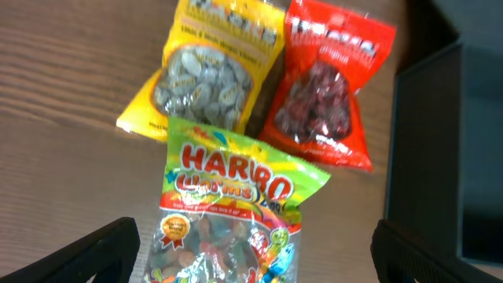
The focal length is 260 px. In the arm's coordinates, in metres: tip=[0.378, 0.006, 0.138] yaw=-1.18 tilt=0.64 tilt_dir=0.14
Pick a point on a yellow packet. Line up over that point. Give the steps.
Yellow packet: at (224, 45)
Where the gripper would land: (225, 203)
Gap right in the picture ≈ -0.005 m
Gap up in the picture ≈ 0.140 m
Picture right, in the arm's axes = (cos(yaw), sin(yaw)) = (cos(-1.18), sin(-1.18)) = (0.381, -0.925)
Picture up, in the arm's axes = (-sin(yaw), cos(yaw)) = (0.925, 0.381)
Move = gap right * picture right + gap up * picture up = -0.005 * (0.381, -0.925) + 0.140 * (0.925, 0.381) = (0.128, 0.058) m
New position = tip + move = (0.378, 0.006) + (0.128, 0.058) = (0.506, 0.064) m
Distance to move = sqrt(0.128^2 + 0.058^2) = 0.141 m
Already lined up (within 0.02 m)? 0.141 >= 0.02, so no
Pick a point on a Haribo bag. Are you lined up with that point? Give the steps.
Haribo bag: at (238, 185)
Where the gripper would land: (225, 203)
Gap right in the picture ≈ 0.011 m
Gap up in the picture ≈ 0.016 m
Picture right, in the arm's axes = (cos(yaw), sin(yaw)) = (cos(-1.18), sin(-1.18)) = (0.381, -0.925)
Picture up, in the arm's axes = (-sin(yaw), cos(yaw)) = (0.925, 0.381)
Move = gap right * picture right + gap up * picture up = 0.011 * (0.381, -0.925) + 0.016 * (0.925, 0.381) = (0.019, -0.004) m
New position = tip + move = (0.378, 0.006) + (0.019, -0.004) = (0.397, 0.002) m
Distance to move = sqrt(0.019^2 + (-0.004)^2) = 0.019 m
Lined up (within 0.02 m)? 0.019 < 0.02, so yes
